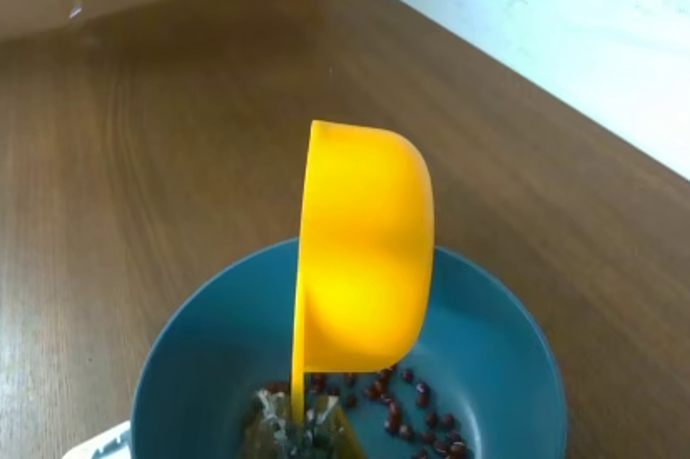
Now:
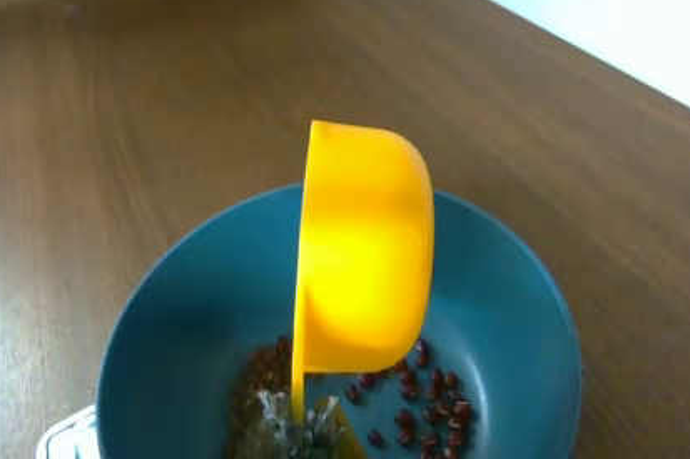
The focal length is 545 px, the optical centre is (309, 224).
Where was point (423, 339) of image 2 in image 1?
[423, 379]
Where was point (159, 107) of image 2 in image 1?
[176, 143]
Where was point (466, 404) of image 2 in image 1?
[462, 444]
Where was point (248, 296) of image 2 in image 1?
[263, 334]
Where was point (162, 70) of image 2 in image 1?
[180, 108]
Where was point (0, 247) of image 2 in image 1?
[21, 272]
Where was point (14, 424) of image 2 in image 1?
[32, 445]
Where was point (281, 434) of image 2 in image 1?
on the gripper
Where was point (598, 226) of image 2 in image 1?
[587, 280]
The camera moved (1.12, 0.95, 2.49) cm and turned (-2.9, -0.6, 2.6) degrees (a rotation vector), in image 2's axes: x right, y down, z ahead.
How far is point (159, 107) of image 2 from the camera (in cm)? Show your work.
In image 1: (176, 143)
Lens distortion: small
Without the rotation = (176, 143) rotated by (2.9, 0.6, -2.6) degrees = (177, 121)
Disparity in x = 177 − 159 = 18 px
Pixels from centre = 177 − 309 = -132 px
Depth = (focal length × move right − pixels from centre × move ahead) / disparity = (545 × 1.12 − (-132) × 2.49) / 18 = (610.4 − (-328.68)) / 18 = 939.08 / 18 = 52.2 cm
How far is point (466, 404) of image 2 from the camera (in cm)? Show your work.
In image 1: (462, 444)
Lens distortion: small
Without the rotation = (462, 444) rotated by (2.9, 0.6, -2.6) degrees = (474, 406)
Disparity in x = 474 − 466 = 8 px, too small to triangulate
Depth ≈ 22.8 cm
